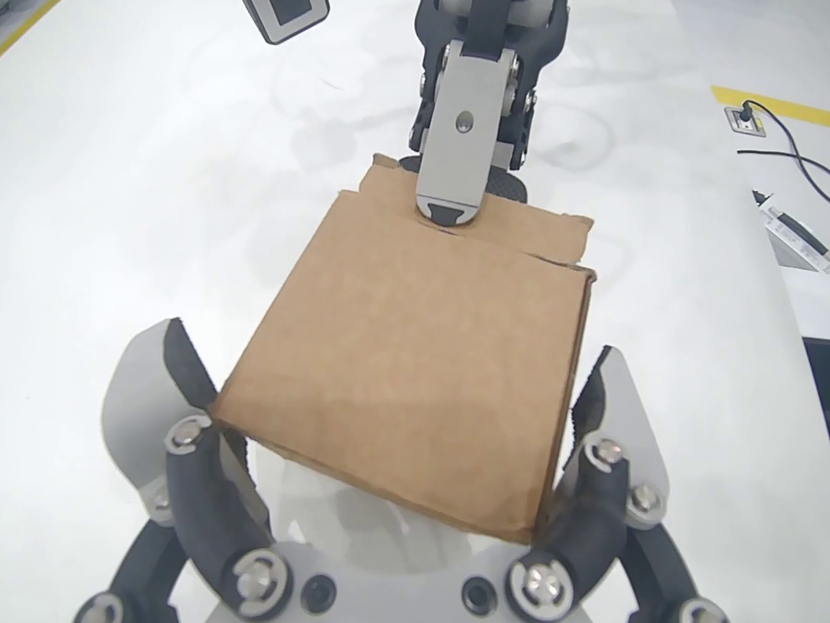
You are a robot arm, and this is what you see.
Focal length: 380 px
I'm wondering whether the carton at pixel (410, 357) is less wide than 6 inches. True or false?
true

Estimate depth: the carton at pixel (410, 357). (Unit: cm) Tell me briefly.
The carton at pixel (410, 357) has a depth from the camera of 9.7 centimetres.

